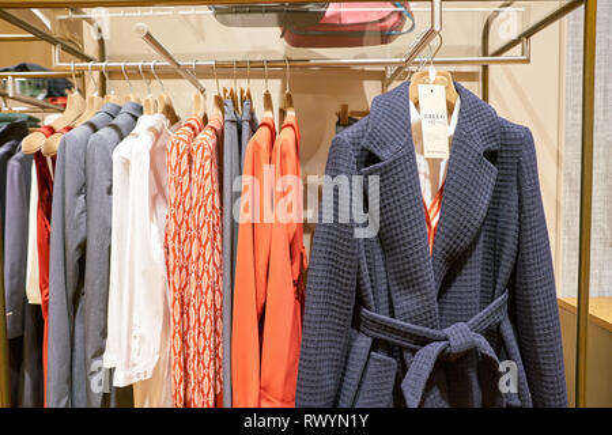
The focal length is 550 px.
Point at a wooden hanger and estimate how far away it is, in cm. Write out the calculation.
Position in the image: (59, 123)
Edge pixels: (25, 152), (80, 95)
Size in pixels = sqrt((80 - 25)^2 + (152 - 95)^2) = 79 px
True size: about 20.0 cm
Distance = focal length * true size / size in pixels = 550 * 20.0 / 79 = 139.2 cm
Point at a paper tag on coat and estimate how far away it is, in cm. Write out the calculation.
Position in the image: (434, 121)
Edge pixels: (430, 84), (437, 158)
Size in pixels = sqrt((437 - 430)^2 + (158 - 84)^2) = 74 px
True size: about 16.3 cm
Distance = focal length * true size / size in pixels = 550 * 16.3 / 74 = 121.1 cm
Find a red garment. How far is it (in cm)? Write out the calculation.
Position in the image: (283, 276)
Edge pixels: (278, 407), (291, 116)
Size in pixels = sqrt((291 - 278)^2 + (407 - 116)^2) = 291 px
True size: about 64.6 cm
Distance = focal length * true size / size in pixels = 550 * 64.6 / 291 = 122.1 cm
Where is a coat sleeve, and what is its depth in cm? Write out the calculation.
Position in the image: (536, 292)
Edge pixels: (525, 129), (547, 407)
Size in pixels = sqrt((547 - 525)^2 + (407 - 129)^2) = 279 px
True size: about 58.7 cm
Distance = focal length * true size / size in pixels = 550 * 58.7 / 279 = 115.7 cm
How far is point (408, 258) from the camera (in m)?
1.146
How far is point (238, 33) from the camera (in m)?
1.714
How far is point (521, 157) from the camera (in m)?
1.180
